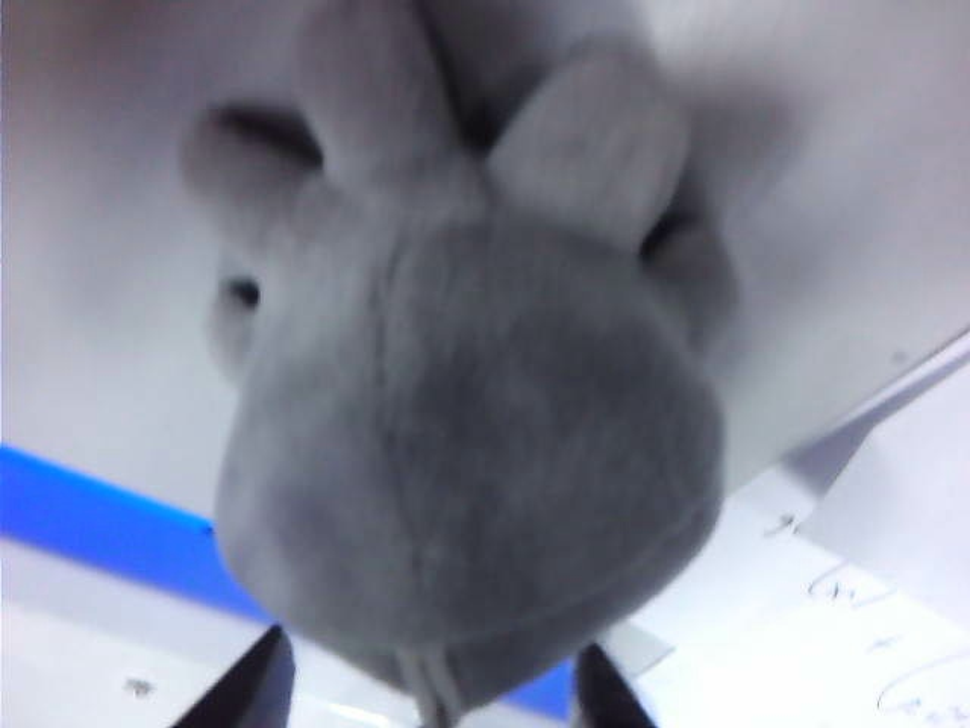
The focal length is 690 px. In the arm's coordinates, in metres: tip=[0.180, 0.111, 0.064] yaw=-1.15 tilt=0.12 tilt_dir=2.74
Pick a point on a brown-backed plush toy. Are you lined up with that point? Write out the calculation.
Brown-backed plush toy: at (470, 470)
Spot straight below the gripper: (470, 427)
Offset right in the image: about 0.008 m
Offset up in the image: about 0.037 m (measured parallel to the ground, though from here the point appears below the landing spot)
Image right, in the arm's axes = (cos(yaw), sin(yaw)) = (cos(-1.15), sin(-1.15)) = (0.408, -0.913)
Image up, in the arm's axes = (-sin(yaw), cos(yaw)) = (0.913, 0.408)
Move = offset right * image right + offset up * image up = 0.008 * (0.408, -0.913) + 0.037 * (0.913, 0.408) = (0.037, 0.008) m
New position = tip + move = (0.180, 0.111) + (0.037, 0.008) = (0.217, 0.119) m
Length of the move = sqrt(0.037^2 + 0.008^2) = 0.038 m
Lined up (within 0.02 m)? 0.038 >= 0.02, so no
